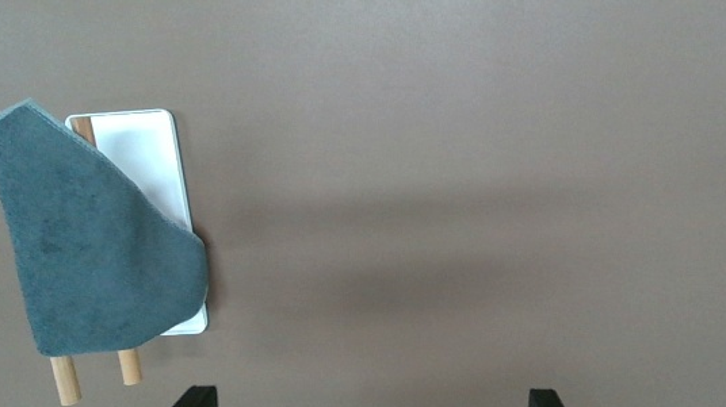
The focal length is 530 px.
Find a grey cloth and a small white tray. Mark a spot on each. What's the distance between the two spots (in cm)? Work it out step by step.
Grey cloth: at (111, 272), depth ≈ 43.4 cm
Small white tray: at (138, 139), depth ≈ 51.7 cm
Gap in the image plane ≈ 12.2 cm
Depth gap = 51.7 - 43.4 = 8.3 cm
Total distance = √(gap in the image plane² + depth gap²) = √(12.2² + 8.3²) = 14.8 cm
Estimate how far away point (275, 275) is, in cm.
55.4
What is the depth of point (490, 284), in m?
0.552
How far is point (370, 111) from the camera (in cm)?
51.3
